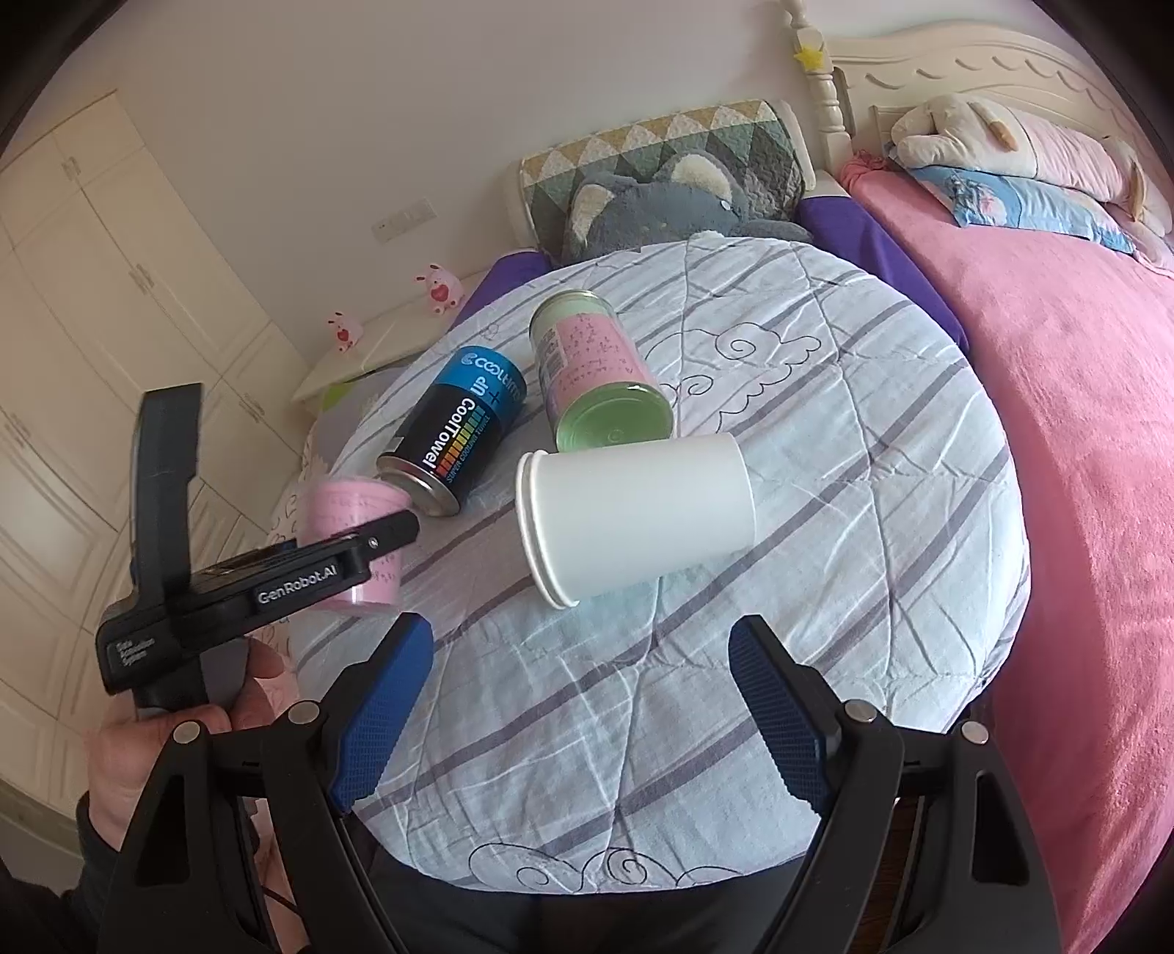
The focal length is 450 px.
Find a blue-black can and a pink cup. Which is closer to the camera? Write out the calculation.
Blue-black can: at (459, 430), depth: about 27.8 cm
Pink cup: at (353, 514), depth: about 20.9 cm
Compare the depths: 20.9 < 27.8
Closer: pink cup
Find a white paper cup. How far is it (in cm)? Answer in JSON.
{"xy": [639, 518], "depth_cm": 17.5}
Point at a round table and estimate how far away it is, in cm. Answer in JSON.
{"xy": [881, 456], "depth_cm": 19.7}
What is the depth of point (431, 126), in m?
0.93
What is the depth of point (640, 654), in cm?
19.3
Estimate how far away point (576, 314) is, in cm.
27.7
